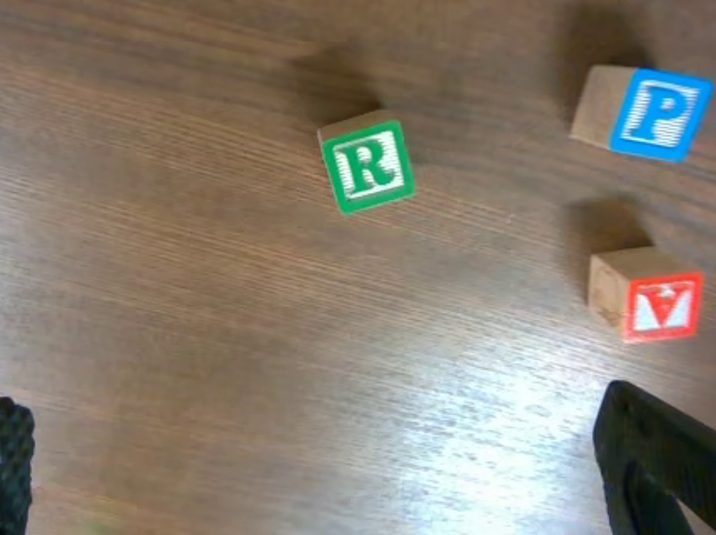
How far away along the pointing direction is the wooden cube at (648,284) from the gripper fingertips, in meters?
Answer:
I'd say 0.120 meters.
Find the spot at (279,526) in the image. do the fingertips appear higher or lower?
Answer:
In the image, the fingertips appear higher than the spot at (279,526).
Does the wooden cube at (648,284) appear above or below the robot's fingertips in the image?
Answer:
The wooden cube at (648,284) appears above the robot's fingertips in the image.
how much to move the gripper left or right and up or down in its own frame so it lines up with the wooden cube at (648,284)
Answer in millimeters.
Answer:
To center the wooden cube at (648,284) on the tool axis, the gripper moves 145 millimeters right and 43 millimeters down.
